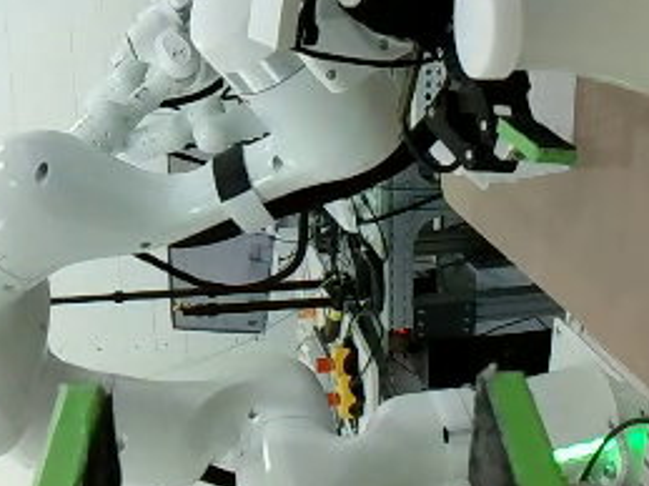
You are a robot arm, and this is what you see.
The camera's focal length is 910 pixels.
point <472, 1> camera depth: 38 cm
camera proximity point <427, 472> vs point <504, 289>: point <427, 472>
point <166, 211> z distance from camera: 62 cm
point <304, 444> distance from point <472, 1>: 55 cm
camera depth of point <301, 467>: 83 cm
